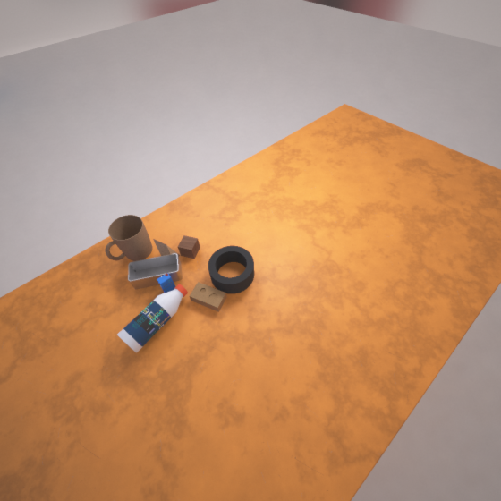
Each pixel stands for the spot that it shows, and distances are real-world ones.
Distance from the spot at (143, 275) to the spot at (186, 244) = 13 centimetres
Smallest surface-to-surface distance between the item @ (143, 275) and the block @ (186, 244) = 2 centimetres
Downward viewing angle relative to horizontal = 53°
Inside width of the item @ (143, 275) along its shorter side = 5 centimetres
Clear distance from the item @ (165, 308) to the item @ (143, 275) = 3 centimetres
